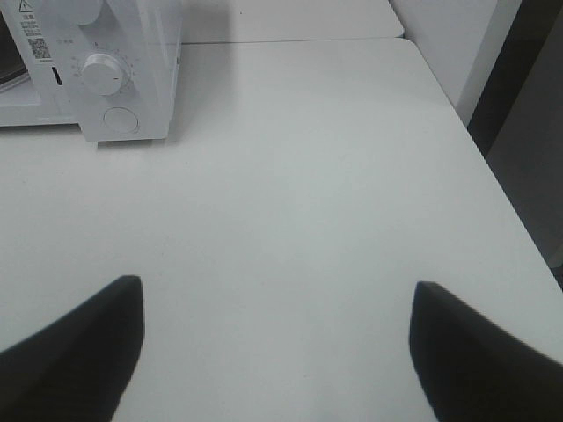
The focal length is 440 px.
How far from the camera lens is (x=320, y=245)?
1.390ft

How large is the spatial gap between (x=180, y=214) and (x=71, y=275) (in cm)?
11.2

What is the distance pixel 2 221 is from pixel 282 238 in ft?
0.913

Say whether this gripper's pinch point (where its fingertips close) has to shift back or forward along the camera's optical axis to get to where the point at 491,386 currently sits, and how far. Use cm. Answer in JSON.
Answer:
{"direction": "back", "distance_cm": 3.7}

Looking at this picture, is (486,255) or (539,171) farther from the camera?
(539,171)

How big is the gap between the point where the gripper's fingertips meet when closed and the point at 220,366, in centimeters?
25.3

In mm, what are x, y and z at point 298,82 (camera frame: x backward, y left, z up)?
(-607, -23, 157)

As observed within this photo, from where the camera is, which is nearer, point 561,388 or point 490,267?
point 561,388

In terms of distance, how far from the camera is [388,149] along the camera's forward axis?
0.517 m

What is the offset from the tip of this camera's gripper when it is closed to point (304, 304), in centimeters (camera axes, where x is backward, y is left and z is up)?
(-26.1, -2.0, -6.3)

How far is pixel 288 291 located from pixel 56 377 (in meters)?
0.325

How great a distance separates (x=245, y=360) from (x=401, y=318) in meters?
0.135

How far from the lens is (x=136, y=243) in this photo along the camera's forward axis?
42.4 centimetres

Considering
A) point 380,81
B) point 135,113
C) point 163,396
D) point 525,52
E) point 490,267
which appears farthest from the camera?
point 525,52

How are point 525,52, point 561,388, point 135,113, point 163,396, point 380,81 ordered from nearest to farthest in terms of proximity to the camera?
point 561,388, point 163,396, point 135,113, point 380,81, point 525,52

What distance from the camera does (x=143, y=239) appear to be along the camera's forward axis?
0.426 m

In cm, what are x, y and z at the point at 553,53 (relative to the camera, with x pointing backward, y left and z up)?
(-102.6, -62.7, 32.9)

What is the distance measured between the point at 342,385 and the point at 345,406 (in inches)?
0.59

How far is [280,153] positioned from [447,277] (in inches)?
8.81

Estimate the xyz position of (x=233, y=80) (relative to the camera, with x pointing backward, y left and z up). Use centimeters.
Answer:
(-60.7, 6.7, 15.9)

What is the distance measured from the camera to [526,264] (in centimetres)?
41.2

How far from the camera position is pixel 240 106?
1.865 feet

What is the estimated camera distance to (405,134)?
0.535 meters

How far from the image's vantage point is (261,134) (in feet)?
1.750

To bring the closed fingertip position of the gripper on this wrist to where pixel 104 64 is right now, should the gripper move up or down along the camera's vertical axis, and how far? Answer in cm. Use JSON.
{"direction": "up", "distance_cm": 15.4}

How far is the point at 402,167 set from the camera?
1.630ft

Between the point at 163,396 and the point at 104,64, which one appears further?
the point at 104,64
